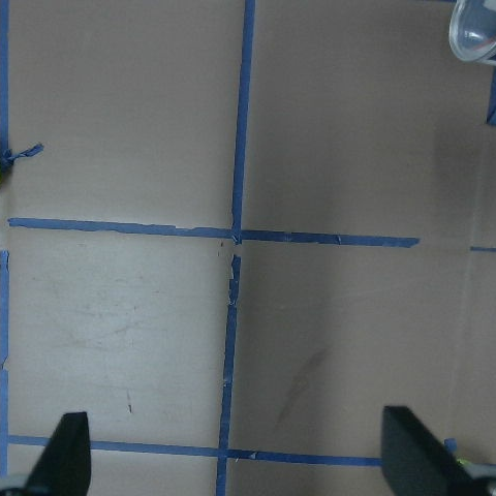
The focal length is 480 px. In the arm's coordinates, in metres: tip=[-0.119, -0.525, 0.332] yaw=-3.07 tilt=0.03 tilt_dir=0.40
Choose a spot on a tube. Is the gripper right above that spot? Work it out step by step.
Tube: pixel (487, 29)
Where the gripper would land: (217, 267)
Error right in the image: about 0.225 m
Error up in the image: about 0.210 m
Image right, in the arm's axes = (cos(yaw), sin(yaw)) = (cos(-3.07), sin(-3.07)) = (-0.997, -0.072)
Image up, in the arm's axes = (-sin(yaw), cos(yaw)) = (0.072, -0.997)
Move = error right * image right + error up * image up = 0.225 * (-0.997, -0.072) + 0.210 * (0.072, -0.997) = (-0.209, -0.226) m
Goal = tip + move = (-0.119, -0.525) + (-0.209, -0.226) = (-0.328, -0.751) m
Length of the move = sqrt((-0.209)^2 + (-0.226)^2) = 0.308 m
Lined up (within 0.02 m)? 0.308 >= 0.02, so no
